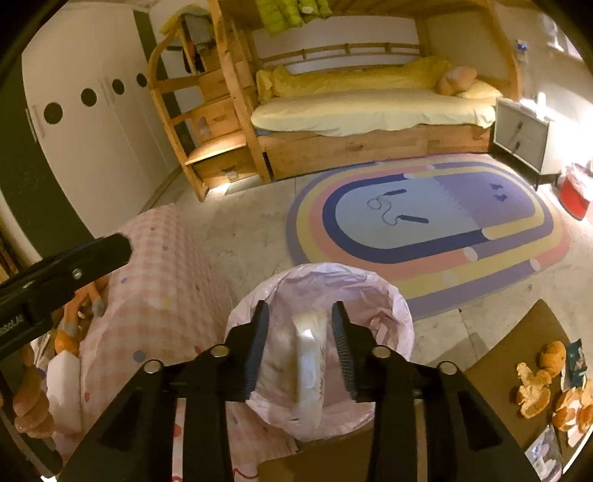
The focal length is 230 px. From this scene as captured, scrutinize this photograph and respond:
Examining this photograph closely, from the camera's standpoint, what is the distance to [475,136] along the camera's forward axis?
0.98 metres

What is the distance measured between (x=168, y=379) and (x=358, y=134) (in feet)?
4.05

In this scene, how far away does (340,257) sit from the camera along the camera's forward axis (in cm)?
75.0

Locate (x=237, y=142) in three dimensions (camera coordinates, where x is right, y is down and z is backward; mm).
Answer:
(-345, -618, -1147)

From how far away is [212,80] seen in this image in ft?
4.35

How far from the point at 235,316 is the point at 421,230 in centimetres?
69.6

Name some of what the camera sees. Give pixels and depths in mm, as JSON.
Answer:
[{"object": "pink bag", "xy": [392, 296], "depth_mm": 298}]

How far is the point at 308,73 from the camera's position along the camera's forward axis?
1798 mm

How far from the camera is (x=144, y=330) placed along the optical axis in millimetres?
200

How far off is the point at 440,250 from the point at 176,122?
1.47 m

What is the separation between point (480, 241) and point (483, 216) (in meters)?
0.17

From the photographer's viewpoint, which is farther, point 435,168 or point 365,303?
point 435,168

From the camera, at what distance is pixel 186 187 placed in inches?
64.10

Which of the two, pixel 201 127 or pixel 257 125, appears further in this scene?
pixel 201 127

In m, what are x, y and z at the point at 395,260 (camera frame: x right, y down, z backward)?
(0.307, 0.025, -0.686)

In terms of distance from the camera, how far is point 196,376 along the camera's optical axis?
0.07 m

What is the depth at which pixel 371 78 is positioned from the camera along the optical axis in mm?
1547

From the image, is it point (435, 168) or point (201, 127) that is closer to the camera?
point (435, 168)
